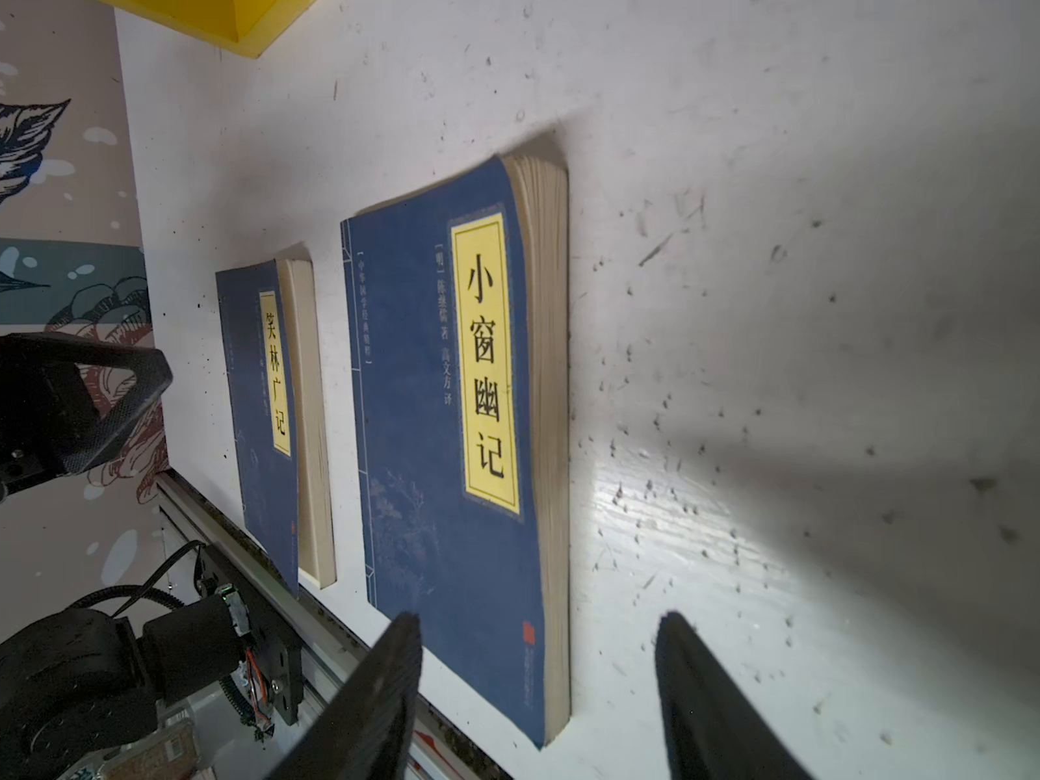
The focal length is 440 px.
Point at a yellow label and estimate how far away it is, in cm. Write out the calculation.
Position in the image: (478, 239)
Opposite edges: (477, 220), (494, 503)
Apparent size = sqrt((494 - 477)^2 + (503 - 220)^2) = 284 px
Physical size: about 9.1 cm
Depth = focal length * physical size / apparent size = 440 * 9.1 / 284 = 14.1 cm
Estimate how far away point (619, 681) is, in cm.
14.8
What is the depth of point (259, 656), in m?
0.36
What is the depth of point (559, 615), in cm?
15.1
